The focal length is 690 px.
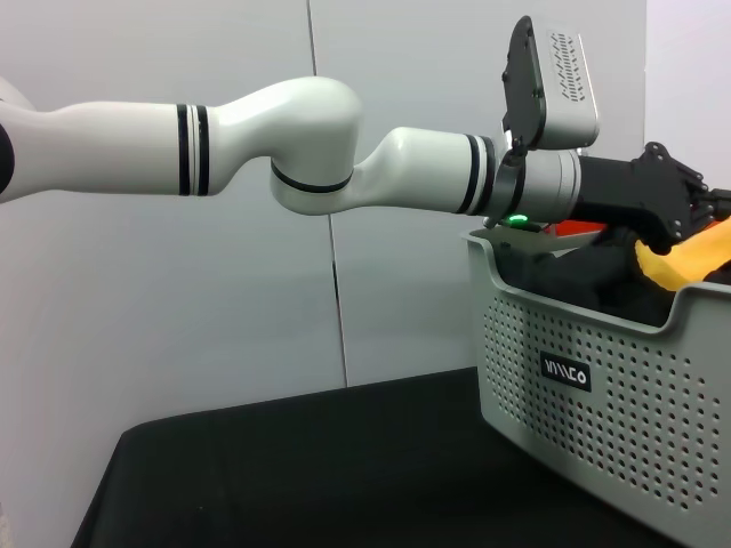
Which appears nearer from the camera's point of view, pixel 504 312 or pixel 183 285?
pixel 504 312

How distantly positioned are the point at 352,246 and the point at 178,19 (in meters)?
0.294

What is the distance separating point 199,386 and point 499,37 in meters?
0.516

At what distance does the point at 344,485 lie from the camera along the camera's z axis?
591 millimetres

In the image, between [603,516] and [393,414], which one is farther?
[393,414]

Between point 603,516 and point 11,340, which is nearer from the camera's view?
point 603,516

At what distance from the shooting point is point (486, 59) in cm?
77.9

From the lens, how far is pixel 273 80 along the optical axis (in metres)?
0.735

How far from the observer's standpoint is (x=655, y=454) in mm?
471

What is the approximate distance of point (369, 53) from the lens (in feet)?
2.458

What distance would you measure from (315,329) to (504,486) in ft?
1.015

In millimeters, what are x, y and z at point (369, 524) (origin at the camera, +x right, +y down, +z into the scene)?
(-3, 189, 533)

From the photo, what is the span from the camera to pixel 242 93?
2.393 feet

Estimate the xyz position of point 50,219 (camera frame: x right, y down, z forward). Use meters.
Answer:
(-0.327, -0.059, 0.709)

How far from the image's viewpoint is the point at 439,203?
445 millimetres

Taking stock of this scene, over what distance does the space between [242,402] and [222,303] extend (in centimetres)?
11.9

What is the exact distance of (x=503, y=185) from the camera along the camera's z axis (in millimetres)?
439

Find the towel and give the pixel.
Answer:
[691,252]
